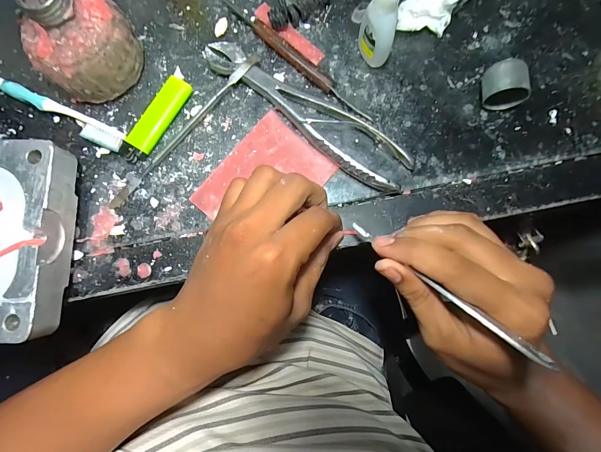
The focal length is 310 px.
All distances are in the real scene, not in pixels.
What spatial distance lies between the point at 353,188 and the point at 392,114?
0.07 m

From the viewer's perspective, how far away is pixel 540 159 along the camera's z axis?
0.25 m

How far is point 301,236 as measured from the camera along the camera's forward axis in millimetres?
176

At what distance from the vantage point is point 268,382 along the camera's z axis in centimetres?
25.6

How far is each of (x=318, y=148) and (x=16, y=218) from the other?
0.22m

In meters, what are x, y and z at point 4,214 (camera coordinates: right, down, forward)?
(-0.203, -0.008, 0.211)

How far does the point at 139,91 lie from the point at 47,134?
8.5 centimetres

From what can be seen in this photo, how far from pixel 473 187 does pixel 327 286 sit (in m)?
0.19

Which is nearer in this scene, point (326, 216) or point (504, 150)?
point (326, 216)

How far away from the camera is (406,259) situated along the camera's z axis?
18.9 centimetres

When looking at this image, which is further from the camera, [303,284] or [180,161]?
[180,161]

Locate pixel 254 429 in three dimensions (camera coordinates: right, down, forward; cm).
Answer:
(-3.3, 14.6, 22.2)

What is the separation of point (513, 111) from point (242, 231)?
246 millimetres

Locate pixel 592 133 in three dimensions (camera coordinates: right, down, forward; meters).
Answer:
(0.239, -0.076, 0.252)

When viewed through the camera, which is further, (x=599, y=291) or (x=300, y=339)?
(x=599, y=291)

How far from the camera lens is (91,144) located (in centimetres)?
25.6

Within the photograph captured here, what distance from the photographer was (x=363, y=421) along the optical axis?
0.819 ft

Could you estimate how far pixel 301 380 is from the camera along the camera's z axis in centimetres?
25.9

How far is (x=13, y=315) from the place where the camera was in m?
0.20

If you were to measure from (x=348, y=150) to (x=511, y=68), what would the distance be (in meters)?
0.13

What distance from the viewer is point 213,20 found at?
0.27m

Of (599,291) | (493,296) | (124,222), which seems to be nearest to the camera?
(493,296)

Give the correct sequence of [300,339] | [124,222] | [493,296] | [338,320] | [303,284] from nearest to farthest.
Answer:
[493,296] < [303,284] < [124,222] < [300,339] < [338,320]
